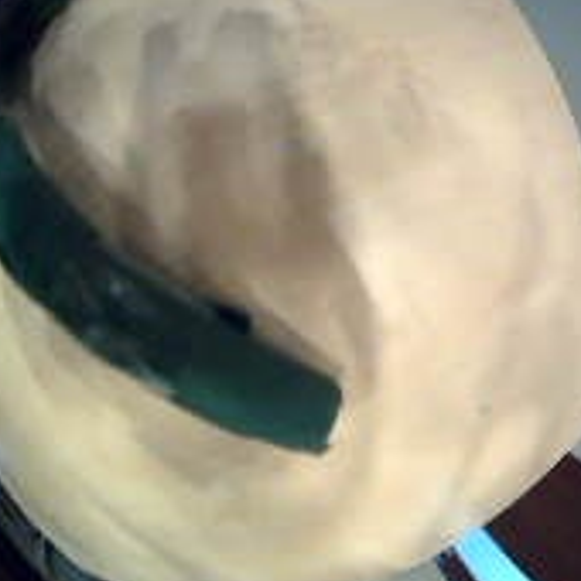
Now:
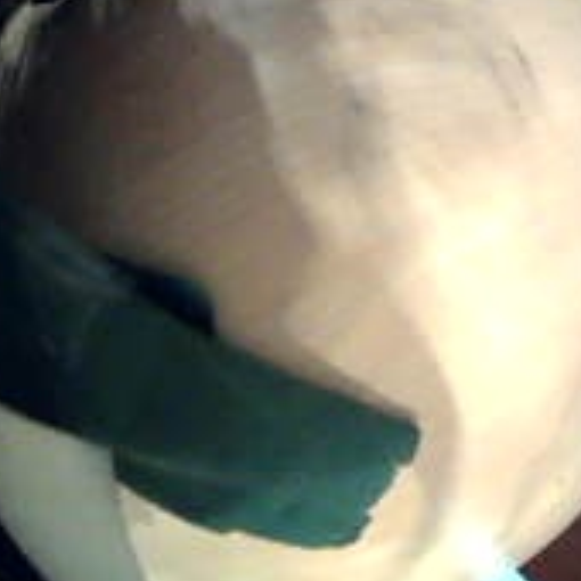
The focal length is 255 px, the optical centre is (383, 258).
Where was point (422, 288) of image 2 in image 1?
[341, 232]
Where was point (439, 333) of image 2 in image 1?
[352, 256]
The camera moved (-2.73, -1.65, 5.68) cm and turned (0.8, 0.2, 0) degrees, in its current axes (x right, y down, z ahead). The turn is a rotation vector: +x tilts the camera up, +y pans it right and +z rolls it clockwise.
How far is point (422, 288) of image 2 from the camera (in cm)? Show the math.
Match in image 1: (341, 232)
Lens distortion: small
Without the rotation = (341, 232) rotated by (-0.8, -0.2, 0) degrees = (340, 236)
Disparity in x = 340 - 422 = -82 px
Pixels from centre = 340 - 383 = -43 px
Depth = (focal length · move right - pixels from centre · move ahead) / disparity = (255 · (-2.73) - (-43) · 5.68) / (-82) = (-696.15 - (-244.24)) / (-82) = -451.91 / (-82) = 5.5 cm
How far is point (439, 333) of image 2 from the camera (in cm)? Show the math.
Match in image 1: (352, 256)
Lens distortion: small
Without the rotation = (352, 256) rotated by (-0.8, -0.2, 0) degrees = (351, 260)
Disparity in x = 351 - 439 = -88 px
Pixels from centre = 351 - 383 = -32 px
Depth = (focal length · move right - pixels from centre · move ahead) / disparity = (255 · (-2.73) - (-32) · 5.68) / (-88) = (-696.15 - (-181.76)) / (-88) = -514.39 / (-88) = 5.8 cm
